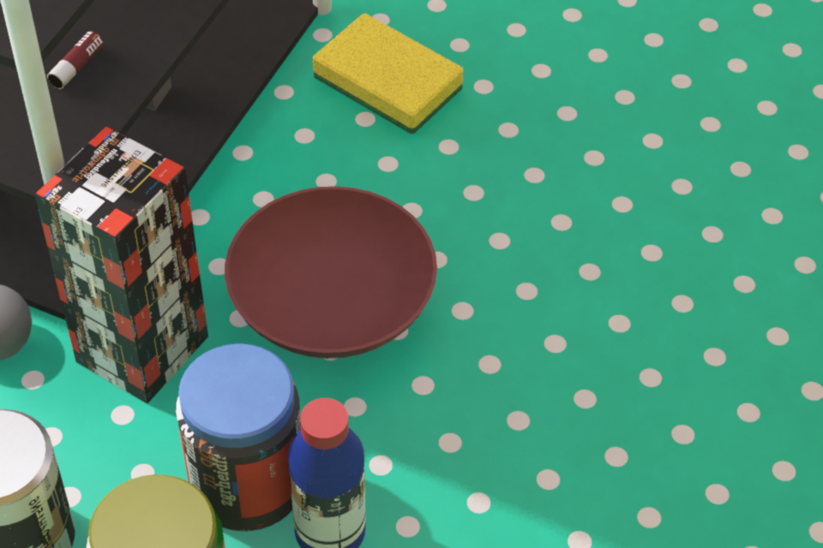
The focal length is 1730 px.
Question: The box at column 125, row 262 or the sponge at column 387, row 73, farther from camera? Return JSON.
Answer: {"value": "sponge"}

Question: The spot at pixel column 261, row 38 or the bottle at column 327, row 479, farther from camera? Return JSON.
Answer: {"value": "spot at pixel column 261, row 38"}

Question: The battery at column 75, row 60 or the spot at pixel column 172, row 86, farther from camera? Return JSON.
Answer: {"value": "spot at pixel column 172, row 86"}

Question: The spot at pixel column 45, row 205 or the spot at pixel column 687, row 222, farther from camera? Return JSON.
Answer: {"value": "spot at pixel column 687, row 222"}

